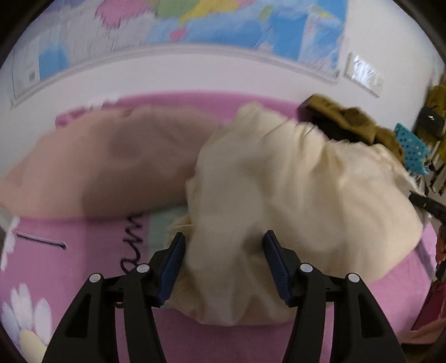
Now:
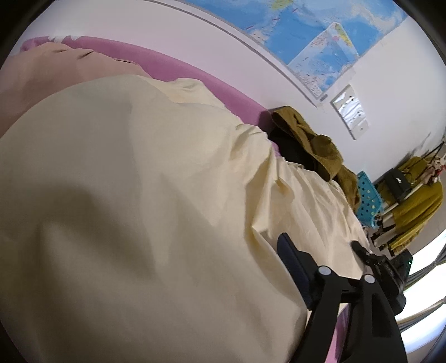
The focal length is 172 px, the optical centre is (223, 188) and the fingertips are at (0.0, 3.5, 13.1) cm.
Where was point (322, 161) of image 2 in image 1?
[359, 130]
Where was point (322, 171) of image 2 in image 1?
[362, 139]
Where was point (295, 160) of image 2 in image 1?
[339, 137]
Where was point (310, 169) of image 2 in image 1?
[354, 141]
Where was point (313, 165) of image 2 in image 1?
[353, 136]
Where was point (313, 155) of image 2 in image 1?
[351, 128]
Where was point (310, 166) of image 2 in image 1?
[353, 138]
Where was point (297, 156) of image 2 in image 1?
[338, 133]
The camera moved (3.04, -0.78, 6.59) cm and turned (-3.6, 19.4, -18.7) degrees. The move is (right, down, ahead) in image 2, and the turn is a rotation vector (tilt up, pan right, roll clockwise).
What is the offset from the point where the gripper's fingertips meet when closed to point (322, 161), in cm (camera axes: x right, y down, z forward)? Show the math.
In image 1: (359, 130)
Lens distortion: too large to triangulate
Depth ≈ 29.2 cm
Right of the camera ≈ 19.2 cm
Down from the camera ≈ -5.3 cm
From the fingertips = (right, down, depth) − fingertips = (19.2, -5.3, 29.2) − (0.0, 3.5, 13.1) = (19.2, -8.8, 16.1) cm
Would the fingertips close on that exact spot? no
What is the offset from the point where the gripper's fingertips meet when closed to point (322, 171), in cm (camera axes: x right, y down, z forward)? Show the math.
In image 1: (362, 139)
Lens distortion: too large to triangulate
Depth ≈ 29.6 cm
Right of the camera ≈ 19.4 cm
Down from the camera ≈ -3.3 cm
From the fingertips = (right, down, depth) − fingertips = (19.4, -3.3, 29.6) − (0.0, 3.5, 13.1) = (19.4, -6.8, 16.5) cm
Would the fingertips close on that exact spot? no
